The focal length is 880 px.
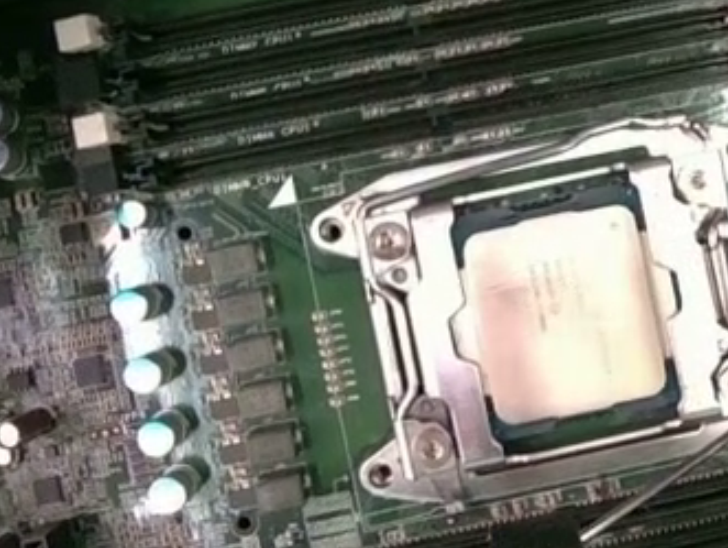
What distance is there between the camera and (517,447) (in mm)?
194

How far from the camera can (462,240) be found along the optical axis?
0.628 feet

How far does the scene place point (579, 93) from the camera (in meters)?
0.189

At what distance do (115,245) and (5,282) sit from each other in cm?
2.5

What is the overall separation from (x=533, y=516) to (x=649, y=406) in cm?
3.6

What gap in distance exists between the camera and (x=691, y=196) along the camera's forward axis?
0.184 m

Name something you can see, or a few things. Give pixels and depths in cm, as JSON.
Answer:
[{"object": "cpu", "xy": [559, 320], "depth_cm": 18.7}]

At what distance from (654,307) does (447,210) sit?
50mm

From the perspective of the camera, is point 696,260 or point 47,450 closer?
point 696,260

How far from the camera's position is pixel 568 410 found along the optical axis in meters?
0.188

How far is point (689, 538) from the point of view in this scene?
0.191m

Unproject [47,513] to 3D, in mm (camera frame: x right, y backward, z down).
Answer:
(-69, -208, 53)

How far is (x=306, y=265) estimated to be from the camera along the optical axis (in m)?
0.199

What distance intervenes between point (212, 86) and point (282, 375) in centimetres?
6.6

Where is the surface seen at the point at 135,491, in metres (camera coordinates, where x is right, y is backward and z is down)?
(-0.050, -0.205, 0.048)

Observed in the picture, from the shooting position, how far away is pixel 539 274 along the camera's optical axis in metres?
0.187
